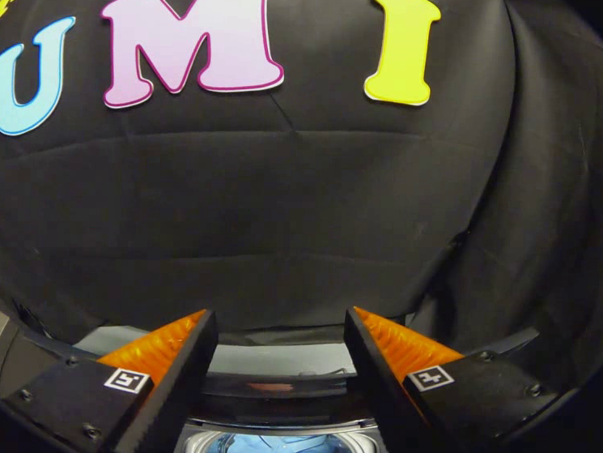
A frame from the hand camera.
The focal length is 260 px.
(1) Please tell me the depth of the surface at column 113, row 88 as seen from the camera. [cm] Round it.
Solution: 35 cm
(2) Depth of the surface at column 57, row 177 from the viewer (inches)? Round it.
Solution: 17 in
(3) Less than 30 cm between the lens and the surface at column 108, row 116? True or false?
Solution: false
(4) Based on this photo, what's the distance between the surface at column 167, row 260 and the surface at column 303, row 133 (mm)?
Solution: 497 mm
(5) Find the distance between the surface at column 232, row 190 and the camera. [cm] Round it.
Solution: 54 cm
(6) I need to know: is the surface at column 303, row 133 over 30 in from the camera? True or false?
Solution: false
